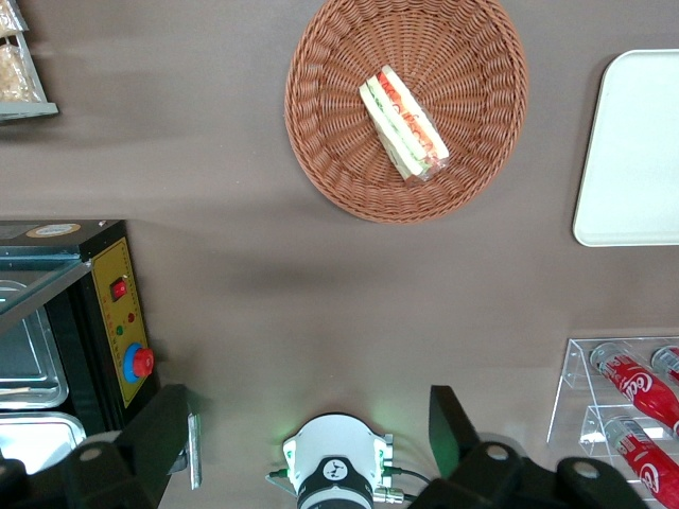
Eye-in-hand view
dist the spot at (410, 142) to the red button at (139, 363), in centimeters? A rough figure will do. Number only. Answer None if you can't see it.
48

What's the range from the camera to the spot at (654, 237), in centimeters? A rough figure will do. Number only.
62

camera distance: the spot at (265, 389) less than the spot at (139, 365)?
No.

